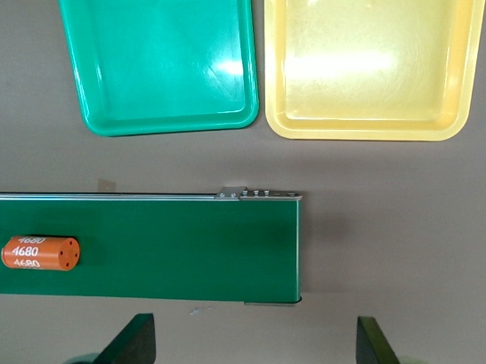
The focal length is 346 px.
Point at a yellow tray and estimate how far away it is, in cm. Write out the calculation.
Location: (374, 60)
Opposite edges: (265, 63), (475, 63)
Size in the image = 475 − 265 = 210 px
Actual size ≈ 26.5 cm
Distance = focal length × actual size ÷ size in the image = 346 × 26.5 ÷ 210 = 43.7 cm
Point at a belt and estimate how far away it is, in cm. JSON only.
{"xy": [172, 248], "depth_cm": 47.8}
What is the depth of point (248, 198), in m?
0.452
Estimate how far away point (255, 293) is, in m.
0.488
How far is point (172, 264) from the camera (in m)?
0.484
